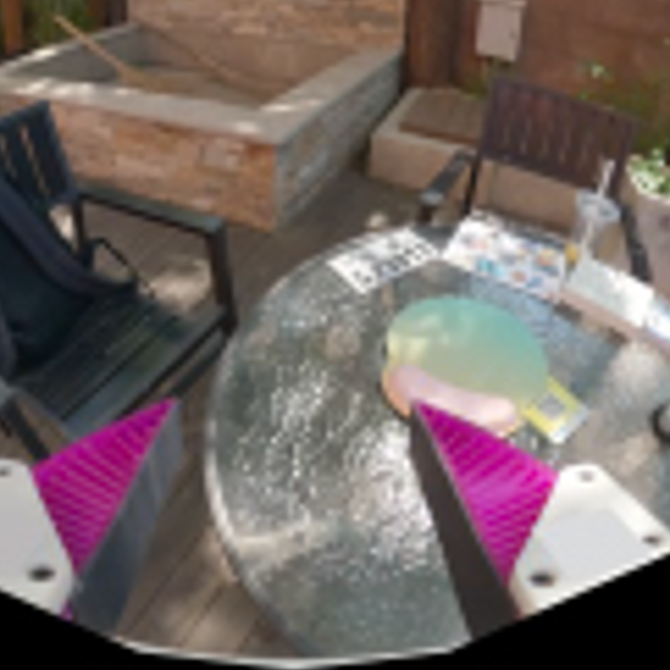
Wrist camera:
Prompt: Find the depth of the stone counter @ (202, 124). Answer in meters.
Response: approx. 1.826 m

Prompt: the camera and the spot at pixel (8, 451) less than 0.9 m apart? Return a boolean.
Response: false

